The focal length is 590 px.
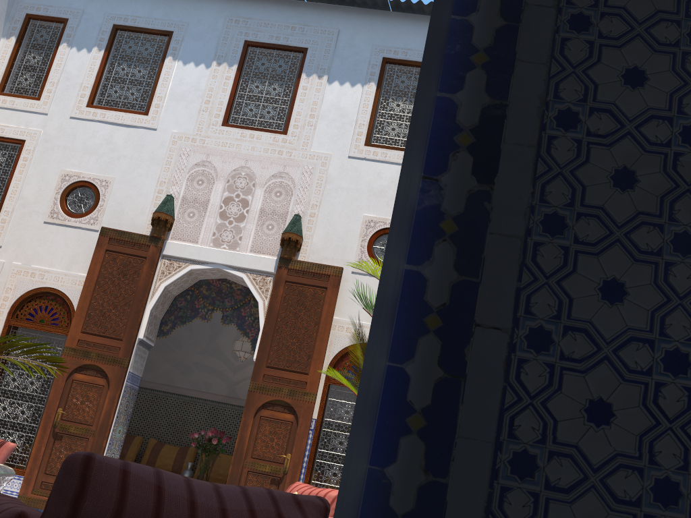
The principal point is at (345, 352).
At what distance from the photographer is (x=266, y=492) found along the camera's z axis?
1.17 meters

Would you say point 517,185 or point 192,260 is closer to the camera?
point 517,185

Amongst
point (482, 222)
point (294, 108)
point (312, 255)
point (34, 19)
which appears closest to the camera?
point (482, 222)

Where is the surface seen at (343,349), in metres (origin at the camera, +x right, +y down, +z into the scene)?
(-0.02, -0.03, 5.05)

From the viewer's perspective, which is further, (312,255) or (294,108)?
(294,108)

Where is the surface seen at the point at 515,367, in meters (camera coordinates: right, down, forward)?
(0.08, 0.01, 0.27)

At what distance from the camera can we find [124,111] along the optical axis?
575 cm

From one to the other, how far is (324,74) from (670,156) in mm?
6000

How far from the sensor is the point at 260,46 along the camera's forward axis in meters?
5.83

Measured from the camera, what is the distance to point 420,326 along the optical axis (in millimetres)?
276

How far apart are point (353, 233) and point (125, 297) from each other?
2.09 metres

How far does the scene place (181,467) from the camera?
6.95m

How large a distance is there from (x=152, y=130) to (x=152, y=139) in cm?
10

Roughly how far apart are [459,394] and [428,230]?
81 millimetres

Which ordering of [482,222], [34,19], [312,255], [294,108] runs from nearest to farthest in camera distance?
[482,222] → [312,255] → [294,108] → [34,19]

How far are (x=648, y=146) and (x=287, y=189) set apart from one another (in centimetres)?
537

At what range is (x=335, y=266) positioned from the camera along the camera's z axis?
5.16 metres

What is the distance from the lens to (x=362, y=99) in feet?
18.4

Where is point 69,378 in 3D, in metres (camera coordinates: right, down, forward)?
(-2.36, 0.23, 5.04)

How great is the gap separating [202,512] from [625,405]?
89 cm

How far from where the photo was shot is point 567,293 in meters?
0.27

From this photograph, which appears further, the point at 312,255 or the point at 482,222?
the point at 312,255

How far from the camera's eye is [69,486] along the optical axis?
0.93 metres
